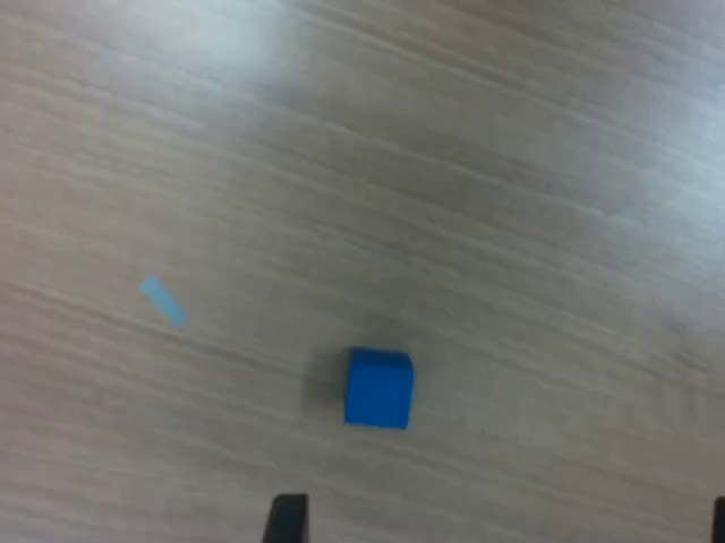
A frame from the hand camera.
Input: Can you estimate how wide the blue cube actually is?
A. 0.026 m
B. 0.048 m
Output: A.
